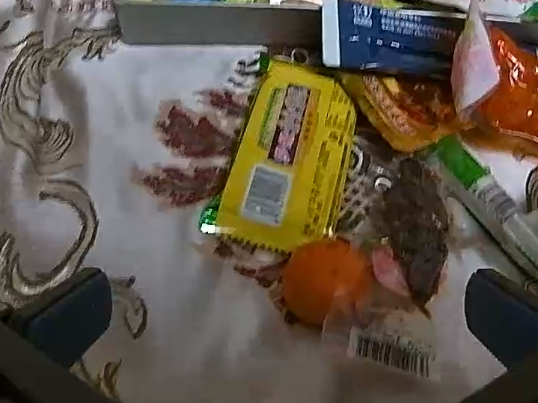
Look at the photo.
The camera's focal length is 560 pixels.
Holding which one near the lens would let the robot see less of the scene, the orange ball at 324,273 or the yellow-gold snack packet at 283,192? the yellow-gold snack packet
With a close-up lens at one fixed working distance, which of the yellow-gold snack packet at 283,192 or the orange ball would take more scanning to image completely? the yellow-gold snack packet
